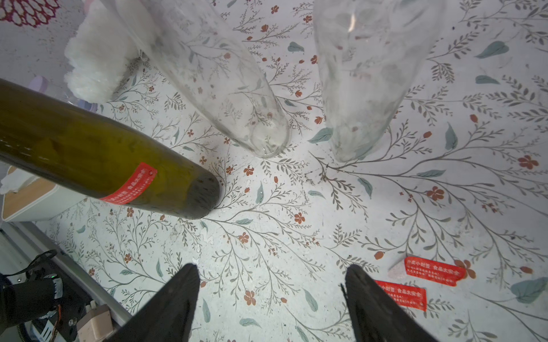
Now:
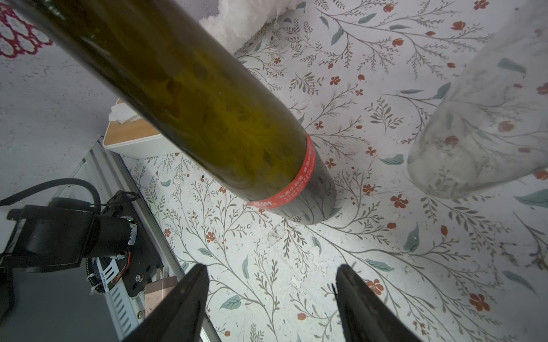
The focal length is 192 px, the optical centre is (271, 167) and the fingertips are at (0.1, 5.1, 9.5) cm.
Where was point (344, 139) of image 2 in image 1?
[209, 138]
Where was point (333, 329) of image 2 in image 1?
[224, 282]
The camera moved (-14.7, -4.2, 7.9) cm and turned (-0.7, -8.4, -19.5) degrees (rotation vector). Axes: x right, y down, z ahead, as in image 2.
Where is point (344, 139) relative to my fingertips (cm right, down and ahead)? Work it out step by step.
Same point in image 1: (209, 138)
Lens distortion: small
Corrected for the turn = (209, 138) rotated by (0.7, 8.4, 19.5) degrees = (251, 123)
Shift in x = 251 - 344 = -93 px
Pixels from centre = 251 - 271 = -20 px
Depth = (focal length * move right - pixels from centre * move ahead) / shift = (192 * (-14.7) - (-20) * 7.9) / (-93) = (-2822.4 - (-158)) / (-93) = -2664.4 / (-93) = 28.6 cm
Right of the camera ~ 10.9 cm
Down from the camera ~ -3.8 cm
Offset = (right, down, depth) - fingertips = (10.9, -3.8, 28.6) - (0.1, 5.1, 9.5) = (10.8, -8.9, 19.1) cm
Between the fingers? no
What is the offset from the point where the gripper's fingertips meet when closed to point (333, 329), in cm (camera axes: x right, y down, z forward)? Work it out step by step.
Same point in image 1: (224, 282)
Lens distortion: small
Corrected for the turn = (224, 282) rotated by (0.7, 8.4, 19.5) degrees = (219, 258)
Shift in x = 219 - 333 = -114 px
Pixels from centre = 219 - 271 = -52 px
Depth = (focal length * move right - pixels from centre * move ahead) / shift = (192 * (-14.7) - (-52) * 7.9) / (-114) = (-2822.4 - (-410.8)) / (-114) = -2411.6 / (-114) = 21.2 cm
Right of the camera ~ 6.9 cm
Down from the camera ~ 16.8 cm
Offset = (right, down, depth) - fingertips = (6.9, 16.8, 21.2) - (0.1, 5.1, 9.5) = (6.8, 11.7, 11.7) cm
Between the fingers? no
